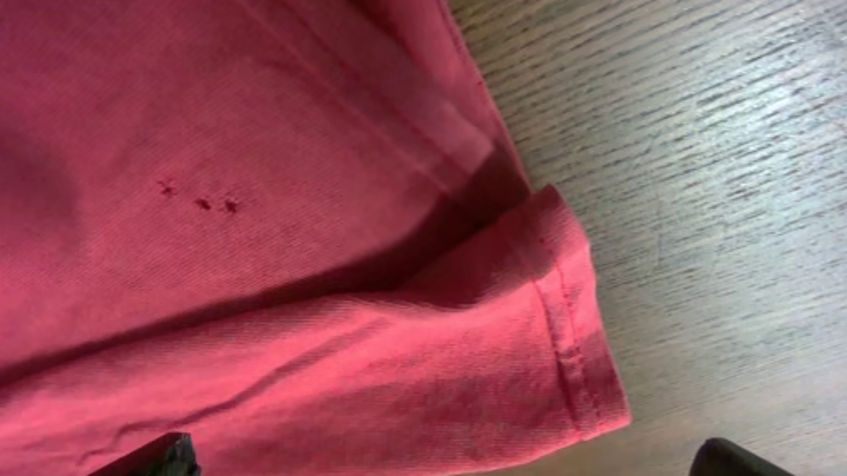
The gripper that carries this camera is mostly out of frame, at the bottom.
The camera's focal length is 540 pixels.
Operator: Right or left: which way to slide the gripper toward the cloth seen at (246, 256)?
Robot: Left
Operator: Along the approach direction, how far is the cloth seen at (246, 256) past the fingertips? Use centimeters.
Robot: 5.2 cm
